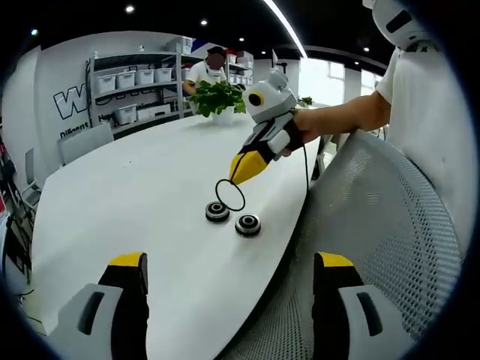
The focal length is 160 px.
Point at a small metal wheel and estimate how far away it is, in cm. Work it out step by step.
Pixel: (217, 213)
Opposite edges: (205, 211), (229, 211)
Span in pixels = 229 - 205 = 24 px
True span ~ 4.3 cm
Distance from the camera = focal length * true span / span in pixels = 160 * 4.3 / 24 = 28.7 cm
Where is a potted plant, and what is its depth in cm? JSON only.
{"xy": [219, 99], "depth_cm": 85.1}
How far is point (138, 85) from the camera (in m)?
1.59
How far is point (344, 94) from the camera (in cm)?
369.1
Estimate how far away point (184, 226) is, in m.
0.27
